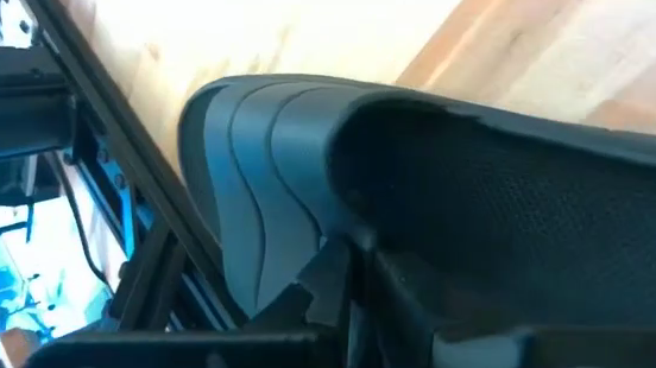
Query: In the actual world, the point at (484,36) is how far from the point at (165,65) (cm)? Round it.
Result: 18 cm
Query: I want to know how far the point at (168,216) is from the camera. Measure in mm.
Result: Looks like 216 mm.
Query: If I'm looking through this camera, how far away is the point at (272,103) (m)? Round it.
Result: 0.11 m, roughly.
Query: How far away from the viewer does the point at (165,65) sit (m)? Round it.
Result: I'd estimate 0.22 m.
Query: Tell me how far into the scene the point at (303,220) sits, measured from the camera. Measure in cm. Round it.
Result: It's 11 cm away.
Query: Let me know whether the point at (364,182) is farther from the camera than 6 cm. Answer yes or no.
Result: Yes
